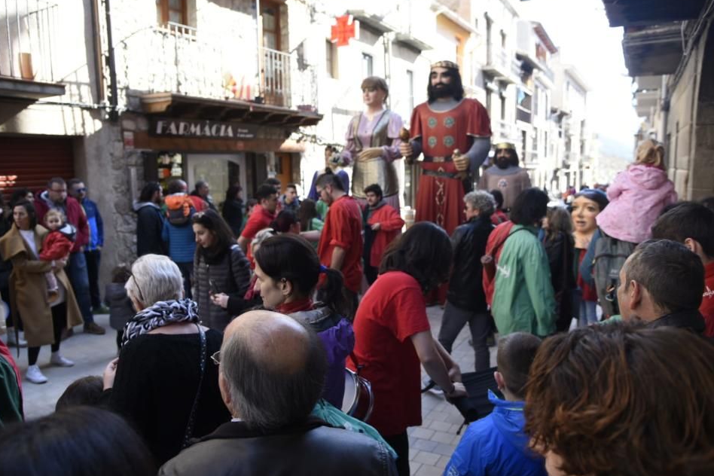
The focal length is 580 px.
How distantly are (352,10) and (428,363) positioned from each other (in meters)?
13.6

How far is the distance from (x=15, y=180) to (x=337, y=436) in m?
8.21

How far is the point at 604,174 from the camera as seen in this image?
6831 cm

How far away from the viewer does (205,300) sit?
404 centimetres

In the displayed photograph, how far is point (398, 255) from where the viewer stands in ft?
8.75

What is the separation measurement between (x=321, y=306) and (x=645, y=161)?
2.56 meters

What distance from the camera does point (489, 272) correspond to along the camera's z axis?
13.8ft

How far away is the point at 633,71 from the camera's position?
31.3 ft

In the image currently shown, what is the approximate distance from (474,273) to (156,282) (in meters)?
2.56

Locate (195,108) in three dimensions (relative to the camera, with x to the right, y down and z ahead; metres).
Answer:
(-2.77, -2.21, 9.93)

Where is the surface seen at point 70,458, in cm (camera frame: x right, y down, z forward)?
(-42, 33, 85)

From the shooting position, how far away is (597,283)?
142 inches

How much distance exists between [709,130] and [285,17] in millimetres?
9632

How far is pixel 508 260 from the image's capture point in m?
3.81

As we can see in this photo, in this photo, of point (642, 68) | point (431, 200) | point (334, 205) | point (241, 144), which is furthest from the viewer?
point (241, 144)

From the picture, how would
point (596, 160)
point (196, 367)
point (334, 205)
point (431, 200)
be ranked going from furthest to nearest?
point (596, 160) → point (431, 200) → point (334, 205) → point (196, 367)

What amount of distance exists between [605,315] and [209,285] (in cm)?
261

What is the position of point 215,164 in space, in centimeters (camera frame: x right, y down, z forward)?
(-282, -147, 1156)

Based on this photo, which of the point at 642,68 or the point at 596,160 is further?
the point at 596,160

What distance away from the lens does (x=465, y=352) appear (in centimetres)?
566

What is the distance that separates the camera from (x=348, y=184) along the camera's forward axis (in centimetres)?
673

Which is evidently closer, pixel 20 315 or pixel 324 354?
pixel 324 354

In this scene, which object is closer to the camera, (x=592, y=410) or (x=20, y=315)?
(x=592, y=410)
